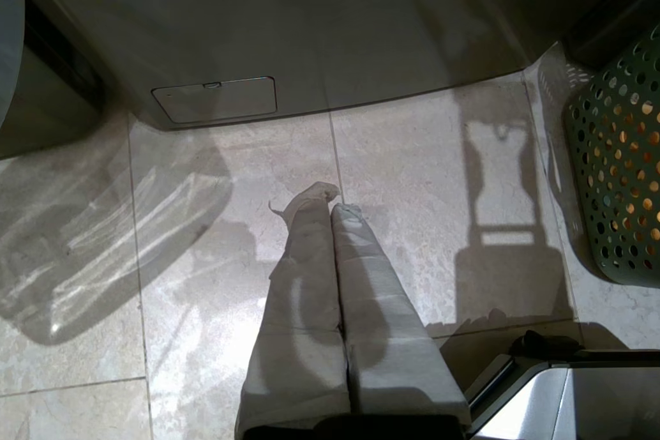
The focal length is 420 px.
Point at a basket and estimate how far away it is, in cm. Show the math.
Pixel: (636, 172)
Opposite edges: (631, 45), (631, 285)
Size in pixels = 285 - 45 = 240 px
Real size ≈ 30.4 cm
Distance = focal length * real size / size in pixels = 420 * 30.4 / 240 = 53.2 cm
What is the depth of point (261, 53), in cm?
46.6
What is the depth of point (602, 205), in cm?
57.0
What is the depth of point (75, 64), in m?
0.55
